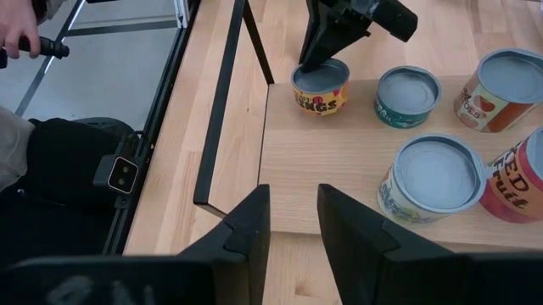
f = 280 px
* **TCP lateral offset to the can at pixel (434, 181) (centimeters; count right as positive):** 11.6
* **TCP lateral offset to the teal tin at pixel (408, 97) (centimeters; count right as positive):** 14.2
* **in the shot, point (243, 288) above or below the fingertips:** below
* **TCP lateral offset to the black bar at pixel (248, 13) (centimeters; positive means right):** -3.4
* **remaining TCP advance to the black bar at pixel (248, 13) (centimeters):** 21.3
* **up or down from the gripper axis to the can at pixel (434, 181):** down
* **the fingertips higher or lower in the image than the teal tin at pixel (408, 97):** lower
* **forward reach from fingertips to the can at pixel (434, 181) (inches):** 3.8
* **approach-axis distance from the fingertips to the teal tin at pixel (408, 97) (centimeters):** 21.3
